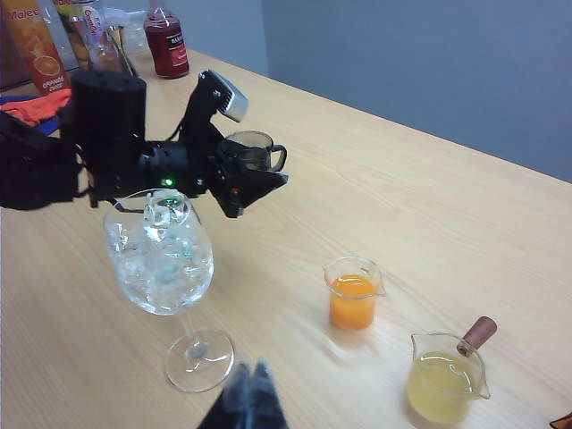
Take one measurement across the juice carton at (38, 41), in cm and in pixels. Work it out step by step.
True size ≈ 7.7 cm
Edges: (18, 50), (51, 36)
Size in the image = √((51 - 18)² + (50 - 36)²) = 36 px
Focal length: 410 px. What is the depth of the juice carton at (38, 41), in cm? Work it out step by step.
Distance from the camera = focal length × true size / size in the image = 410 × 7.7 / 36 = 87.7 cm
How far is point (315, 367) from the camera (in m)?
0.42
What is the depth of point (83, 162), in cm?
35.8
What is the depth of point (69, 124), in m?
0.34
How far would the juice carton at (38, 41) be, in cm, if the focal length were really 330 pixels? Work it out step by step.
Distance from the camera = focal length × true size / size in the image = 330 × 7.7 / 36 = 70.6 cm
